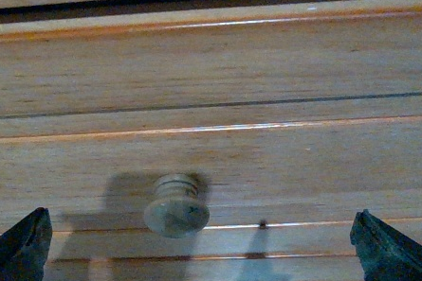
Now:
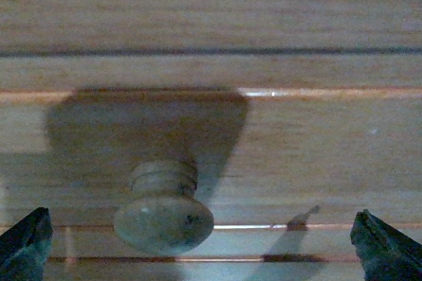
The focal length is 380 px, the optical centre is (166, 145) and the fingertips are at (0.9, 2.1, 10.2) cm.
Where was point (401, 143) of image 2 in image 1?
[330, 156]
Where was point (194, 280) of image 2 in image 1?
[211, 277]
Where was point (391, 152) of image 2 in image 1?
[326, 162]
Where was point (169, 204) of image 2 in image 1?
[178, 200]
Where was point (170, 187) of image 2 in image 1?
[179, 190]
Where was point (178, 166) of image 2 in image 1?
[184, 177]
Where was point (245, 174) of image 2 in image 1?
[231, 182]
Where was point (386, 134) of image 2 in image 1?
[318, 151]
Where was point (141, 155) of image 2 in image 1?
[160, 171]
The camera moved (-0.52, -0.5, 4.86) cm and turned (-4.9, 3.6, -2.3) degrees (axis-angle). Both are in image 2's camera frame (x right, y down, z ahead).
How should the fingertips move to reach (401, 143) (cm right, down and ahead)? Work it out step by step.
Match in image 1: (330, 156)
Lens distortion: small
With the camera's turn undone = (330, 156) rotated by (4.9, -3.6, 2.3) degrees = (303, 130)
Parallax in x = 303 − 401 = -98 px
Pixels from centre = 303 − 166 = 137 px
Depth = (focal length × move right − pixels from centre × move ahead) ÷ parallax = (380 × (-0.52) − 137 × 4.86) ÷ (-98) = (-197.6 − 665.82) ÷ (-98) = -863.42 ÷ (-98) = 8.8 cm
Right of the camera = (x − centre x) × depth ÷ focal length = (401 − 166) × 8.8 ÷ 380 = 5.4 cm
Down from the camera = (y − centre y) × depth ÷ focal length = (143 − 145) × 8.8 ÷ 380 = 0.0 cm
From the fingertips = (right, down, depth) − fingertips = (5.4, 0.0, 8.8) − (0.9, 2.1, 10.2) = (4.5, -2.1, -1.4) cm
Would the fingertips close on that exact spot? no
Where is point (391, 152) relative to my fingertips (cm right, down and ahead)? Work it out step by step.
Match in image 1: (326, 162)
Lens distortion: small
With the camera's turn undone = (326, 162) rotated by (4.9, -3.6, 2.3) degrees = (298, 135)
Parallax in x = 298 − 391 = -93 px
Pixels from centre = 298 − 166 = 132 px
Depth = (focal length × move right − pixels from centre × move ahead) ÷ parallax = (380 × (-0.52) − 132 × 4.86) ÷ (-93) = (-197.6 − 641.52) ÷ (-93) = -839.12 ÷ (-93) = 9.0 cm
Right of the camera = (x − centre x) × depth ÷ focal length = (391 − 166) × 9.0 ÷ 380 = 5.3 cm
Down from the camera = (y − centre y) × depth ÷ focal length = (152 − 145) × 9.0 ÷ 380 = 0.2 cm
From the fingertips = (right, down, depth) − fingertips = (5.3, 0.2, 9.0) − (0.9, 2.1, 10.2) = (4.4, -1.9, -1.2) cm
Would the fingertips close on that exact spot? no
